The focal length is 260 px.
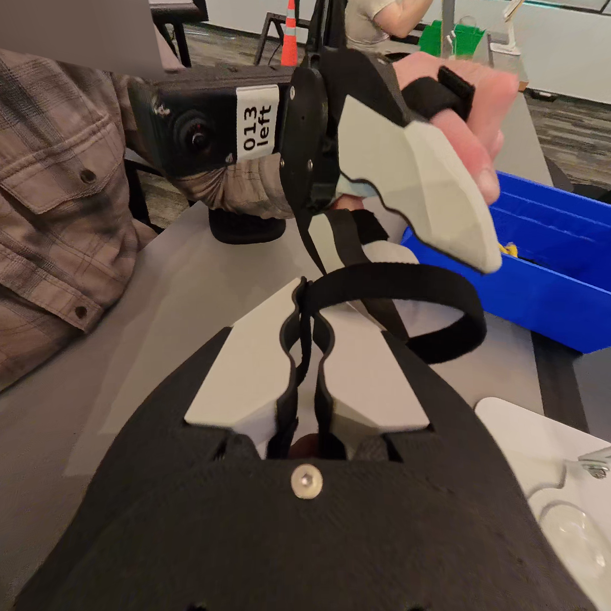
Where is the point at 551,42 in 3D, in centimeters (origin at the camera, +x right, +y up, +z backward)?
(297.4, 317.4, -309.3)

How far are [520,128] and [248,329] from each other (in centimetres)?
137.3

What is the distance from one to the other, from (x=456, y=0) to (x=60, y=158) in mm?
5063

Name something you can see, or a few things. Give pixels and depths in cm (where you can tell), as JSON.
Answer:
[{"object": "black strap", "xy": [396, 281], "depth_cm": 9.0}, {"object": "grey table", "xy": [185, 297], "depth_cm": 34.7}, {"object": "blue bin", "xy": [545, 264]}]

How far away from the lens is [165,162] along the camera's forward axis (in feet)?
0.43

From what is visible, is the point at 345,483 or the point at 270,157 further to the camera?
the point at 270,157

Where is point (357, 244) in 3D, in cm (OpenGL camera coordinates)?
(2.9, 3.5, -14.6)

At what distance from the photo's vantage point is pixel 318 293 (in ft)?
0.36

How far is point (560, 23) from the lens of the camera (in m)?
2.98

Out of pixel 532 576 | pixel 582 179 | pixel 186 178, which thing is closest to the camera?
pixel 532 576

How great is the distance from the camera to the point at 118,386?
0.28 metres

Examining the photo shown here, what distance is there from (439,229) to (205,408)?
90 mm

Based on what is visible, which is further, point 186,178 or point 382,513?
point 186,178

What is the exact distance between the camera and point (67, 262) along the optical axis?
26.8 centimetres

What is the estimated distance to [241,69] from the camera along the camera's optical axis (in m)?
0.14

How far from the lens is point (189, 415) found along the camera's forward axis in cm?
6.5

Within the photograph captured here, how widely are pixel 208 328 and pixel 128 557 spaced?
0.30 meters

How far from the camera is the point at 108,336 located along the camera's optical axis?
0.31 metres
